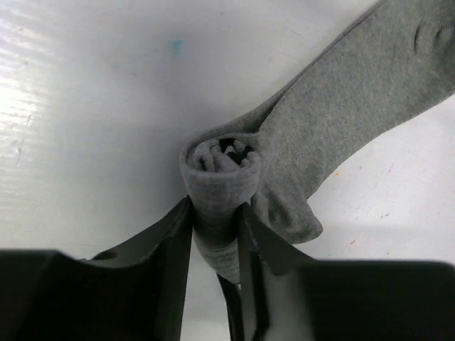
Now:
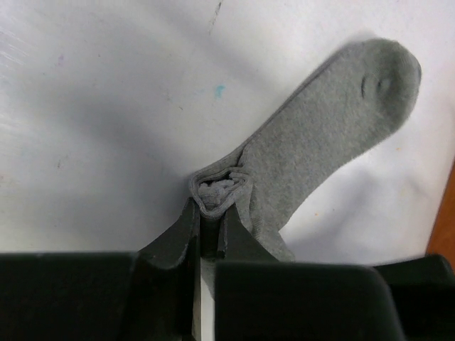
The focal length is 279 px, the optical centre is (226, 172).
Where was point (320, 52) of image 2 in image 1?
out of view
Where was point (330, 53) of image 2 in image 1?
out of view
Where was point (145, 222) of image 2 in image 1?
[128, 198]
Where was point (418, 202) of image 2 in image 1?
out of view
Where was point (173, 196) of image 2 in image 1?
[152, 169]
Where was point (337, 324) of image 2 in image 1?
on the gripper
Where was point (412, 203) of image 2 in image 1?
out of view
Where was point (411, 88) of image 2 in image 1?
out of view
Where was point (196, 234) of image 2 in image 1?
on the gripper
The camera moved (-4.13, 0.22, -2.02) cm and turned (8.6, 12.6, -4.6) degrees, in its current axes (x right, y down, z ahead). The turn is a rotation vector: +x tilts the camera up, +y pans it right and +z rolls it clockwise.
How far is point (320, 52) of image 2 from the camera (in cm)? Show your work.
Match in image 1: out of view, so can't triangulate
Depth: about 16.6 cm
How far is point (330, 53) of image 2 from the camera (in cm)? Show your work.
Match in image 1: out of view, so can't triangulate
Depth: about 17.0 cm
